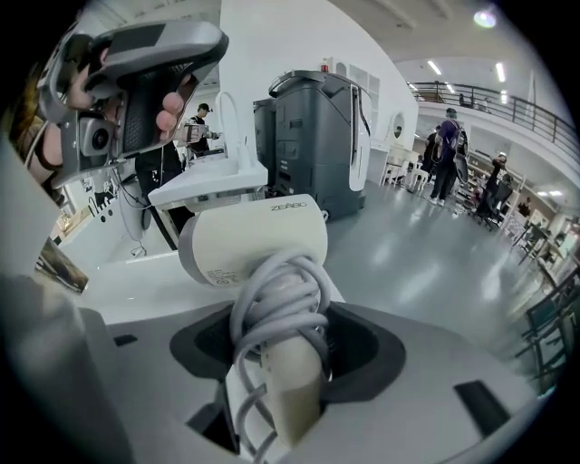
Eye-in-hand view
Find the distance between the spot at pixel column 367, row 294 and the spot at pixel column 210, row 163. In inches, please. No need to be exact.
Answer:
50in
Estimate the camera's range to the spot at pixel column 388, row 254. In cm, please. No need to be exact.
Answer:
80cm
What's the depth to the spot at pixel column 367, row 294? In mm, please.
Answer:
601mm
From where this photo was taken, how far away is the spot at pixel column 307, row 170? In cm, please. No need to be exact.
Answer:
82cm
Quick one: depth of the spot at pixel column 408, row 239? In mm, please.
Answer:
919mm
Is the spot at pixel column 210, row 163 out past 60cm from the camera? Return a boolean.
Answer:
true
